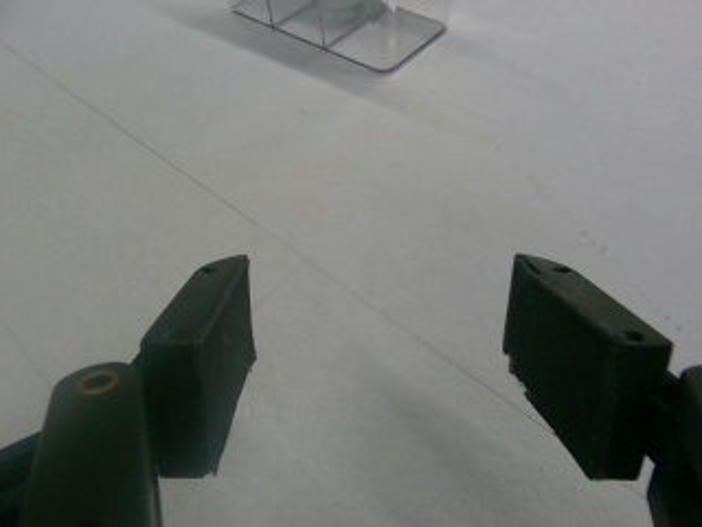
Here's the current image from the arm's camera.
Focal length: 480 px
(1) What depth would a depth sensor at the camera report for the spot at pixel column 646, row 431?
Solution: Close to 0.072 metres.
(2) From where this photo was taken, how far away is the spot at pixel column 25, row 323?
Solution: Maybe 0.177 metres.
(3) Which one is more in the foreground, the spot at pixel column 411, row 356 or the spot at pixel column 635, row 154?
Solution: The spot at pixel column 411, row 356 is closer.
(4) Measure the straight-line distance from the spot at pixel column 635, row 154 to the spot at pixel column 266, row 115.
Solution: ~0.170 metres
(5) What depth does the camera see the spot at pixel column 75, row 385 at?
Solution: 0.065 metres, roughly.
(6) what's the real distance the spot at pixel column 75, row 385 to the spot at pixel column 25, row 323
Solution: Just about 0.141 metres.
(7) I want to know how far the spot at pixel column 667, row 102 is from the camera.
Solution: Its depth is about 0.226 metres.
